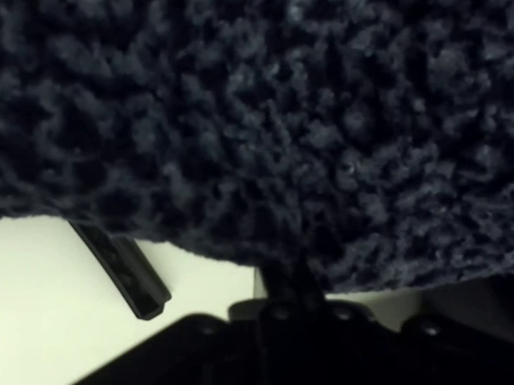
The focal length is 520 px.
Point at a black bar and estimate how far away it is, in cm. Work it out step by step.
Pixel: (122, 269)
Edges: (106, 273), (140, 249)
Apparent size = sqrt((140 - 106)^2 + (273 - 249)^2) = 42 px
Real size ≈ 2.1 cm
Depth = focal length * real size / apparent size = 520 * 2.1 / 42 = 26.0 cm
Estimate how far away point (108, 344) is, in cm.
27.7
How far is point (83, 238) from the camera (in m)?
0.240
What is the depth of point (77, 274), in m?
0.264
